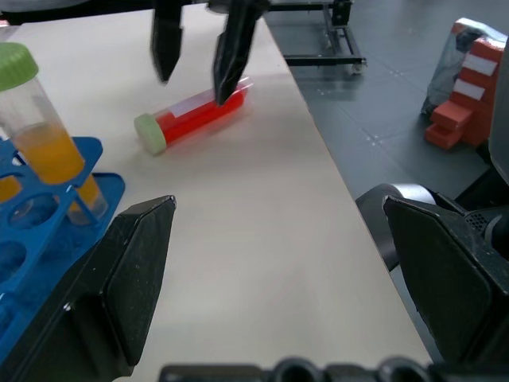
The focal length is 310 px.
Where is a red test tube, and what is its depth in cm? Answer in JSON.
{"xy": [160, 129], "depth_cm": 25.5}
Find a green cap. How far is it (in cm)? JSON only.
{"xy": [18, 67], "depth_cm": 15.5}
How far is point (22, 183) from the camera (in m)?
0.199
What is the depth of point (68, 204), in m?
0.185
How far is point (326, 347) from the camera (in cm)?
15.9
